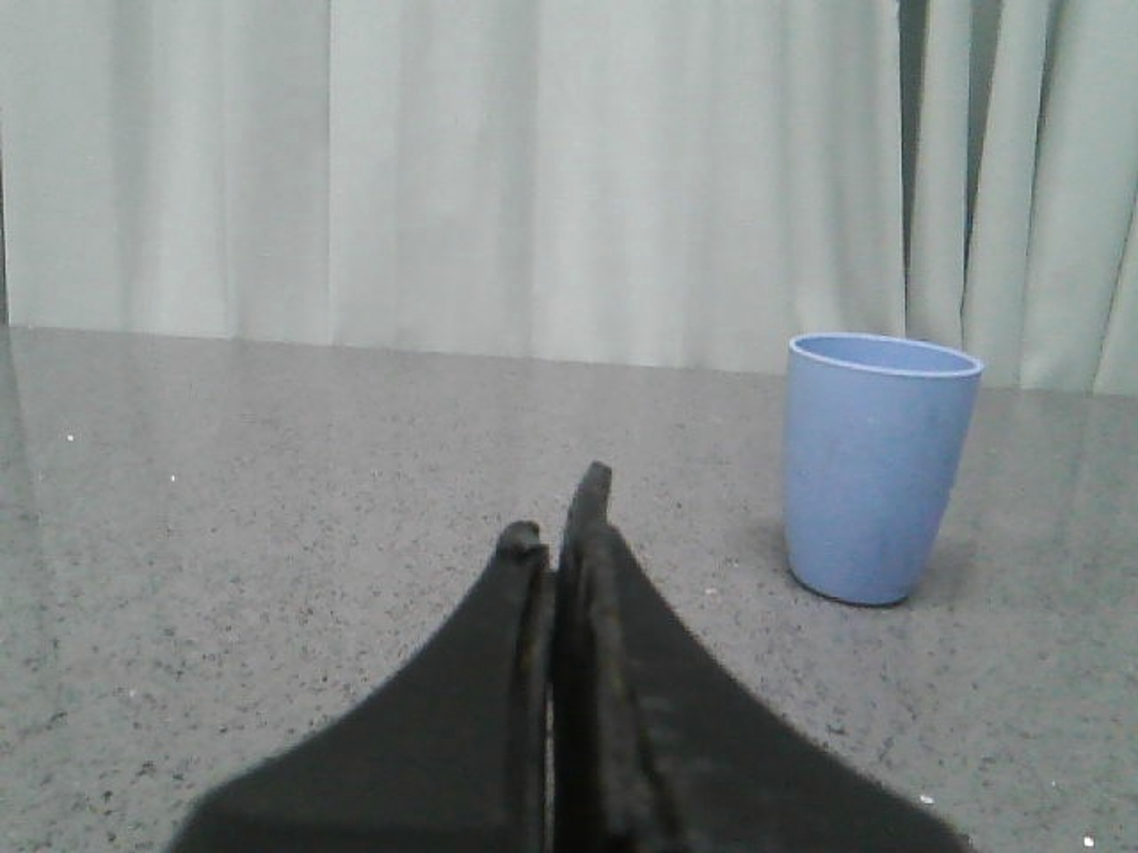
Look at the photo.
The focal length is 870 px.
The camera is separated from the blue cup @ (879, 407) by 0.344 m.
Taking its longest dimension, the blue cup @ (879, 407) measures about 0.121 m.
